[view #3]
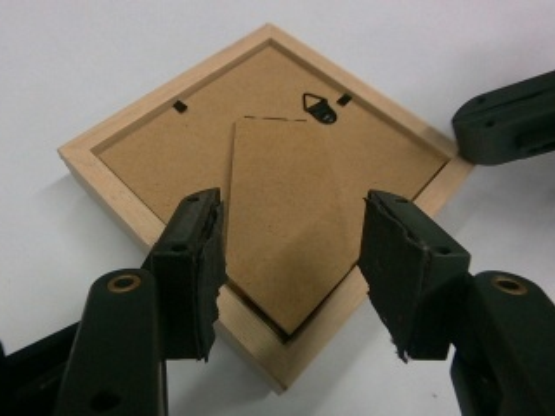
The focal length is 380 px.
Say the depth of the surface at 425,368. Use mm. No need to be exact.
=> About 143 millimetres.
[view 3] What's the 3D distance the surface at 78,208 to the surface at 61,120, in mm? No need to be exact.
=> They're about 56 millimetres apart.
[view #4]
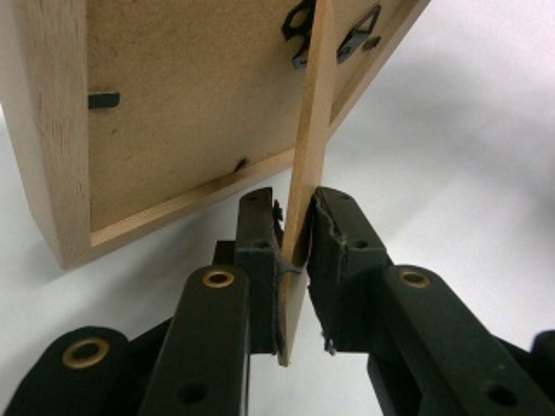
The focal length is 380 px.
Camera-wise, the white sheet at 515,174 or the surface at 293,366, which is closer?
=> Looks like the surface at 293,366.
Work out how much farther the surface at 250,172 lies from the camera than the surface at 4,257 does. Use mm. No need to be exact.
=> About 39 millimetres further away.
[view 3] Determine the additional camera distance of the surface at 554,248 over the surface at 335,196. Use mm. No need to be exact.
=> Around 32 millimetres, I think.
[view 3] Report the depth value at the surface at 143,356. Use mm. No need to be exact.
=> Depth: 53 millimetres.
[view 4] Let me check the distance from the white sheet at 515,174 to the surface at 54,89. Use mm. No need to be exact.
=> About 234 millimetres apart.
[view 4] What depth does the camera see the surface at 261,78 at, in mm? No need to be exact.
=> Approximately 105 millimetres.
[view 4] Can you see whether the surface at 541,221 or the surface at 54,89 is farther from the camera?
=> That's the surface at 541,221.
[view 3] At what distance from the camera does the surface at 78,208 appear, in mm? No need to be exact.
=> I'd estimate 163 millimetres.
